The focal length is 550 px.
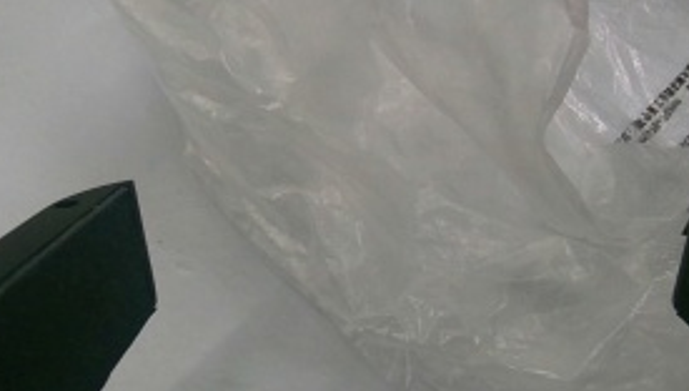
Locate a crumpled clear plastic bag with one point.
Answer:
[447,151]

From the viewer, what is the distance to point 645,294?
0.442 feet

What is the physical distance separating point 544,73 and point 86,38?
145 mm

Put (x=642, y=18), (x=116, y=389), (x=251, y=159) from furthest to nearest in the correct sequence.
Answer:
1. (x=642, y=18)
2. (x=251, y=159)
3. (x=116, y=389)

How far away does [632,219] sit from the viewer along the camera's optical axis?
0.148 m

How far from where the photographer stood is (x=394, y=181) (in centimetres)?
14.8

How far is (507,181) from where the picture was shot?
0.149m

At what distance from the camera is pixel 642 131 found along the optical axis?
0.165 m

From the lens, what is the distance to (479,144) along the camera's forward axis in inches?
6.11

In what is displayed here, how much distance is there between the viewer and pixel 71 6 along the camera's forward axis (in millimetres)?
184

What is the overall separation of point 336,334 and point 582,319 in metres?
0.061

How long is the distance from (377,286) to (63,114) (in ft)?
0.340

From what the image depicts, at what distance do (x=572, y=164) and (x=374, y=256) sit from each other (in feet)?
0.212

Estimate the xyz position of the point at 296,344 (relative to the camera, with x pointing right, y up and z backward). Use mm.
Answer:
(-11, -36, -129)

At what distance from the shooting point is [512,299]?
0.134 meters

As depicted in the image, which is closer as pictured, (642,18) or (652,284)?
(652,284)

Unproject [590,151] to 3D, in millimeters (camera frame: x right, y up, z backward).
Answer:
(72, 13, -156)

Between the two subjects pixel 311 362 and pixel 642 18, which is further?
pixel 642 18
